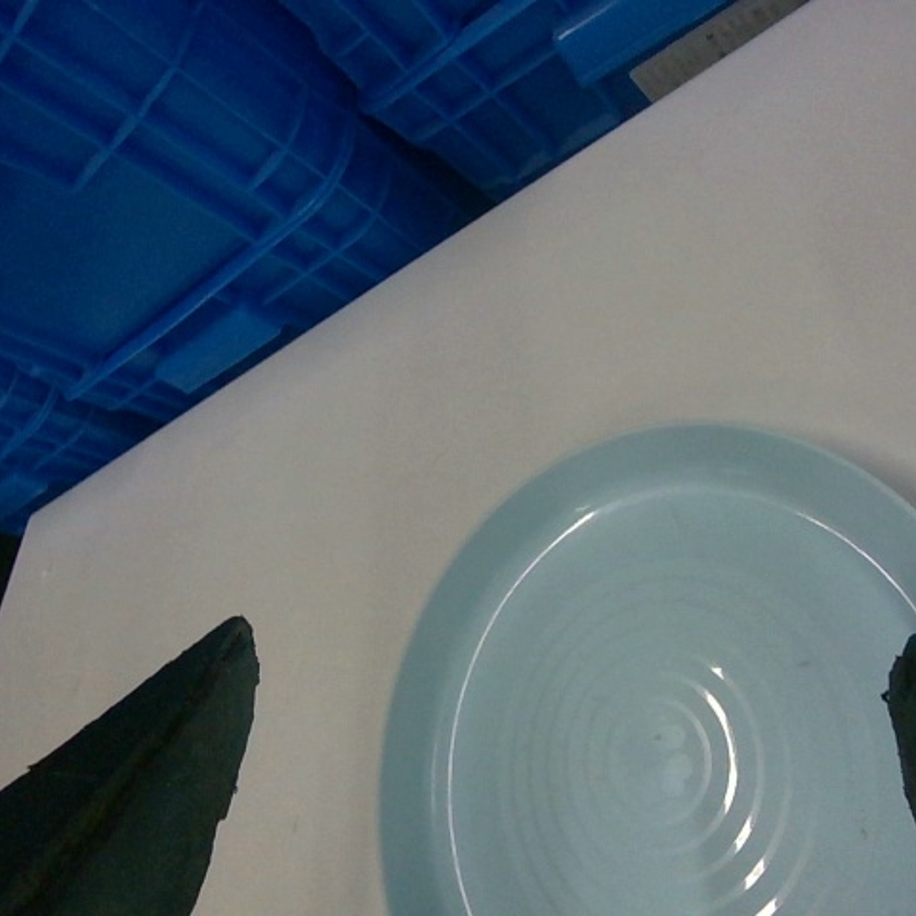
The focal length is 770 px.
Question: fingertips to the tray at pixel <703, 707>, forward component along the approach axis only?
Answer: about 0.069 m

Question: How much lateral travel brings the tool tip in line with the tray at pixel <703, 707>?
Answer: right by 0.043 m

Question: In the gripper's frame of reference, is the tray at pixel <703, 707> up or down from the jaws' axis, and how much?
Answer: down by 0.085 m

